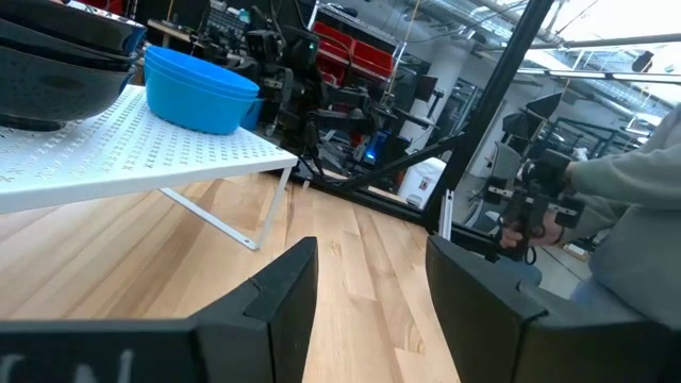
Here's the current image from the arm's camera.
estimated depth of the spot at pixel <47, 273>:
29.1 centimeters
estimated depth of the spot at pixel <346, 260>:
53.1 centimeters
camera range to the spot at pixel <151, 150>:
27.2 centimeters
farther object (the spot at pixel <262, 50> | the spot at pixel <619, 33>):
the spot at pixel <619, 33>
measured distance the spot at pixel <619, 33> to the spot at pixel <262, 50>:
499.6 centimeters
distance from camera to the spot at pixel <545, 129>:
439.6 centimeters
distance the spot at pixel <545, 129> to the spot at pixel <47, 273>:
508.0 centimeters
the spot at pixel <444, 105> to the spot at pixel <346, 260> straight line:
403.4 centimeters
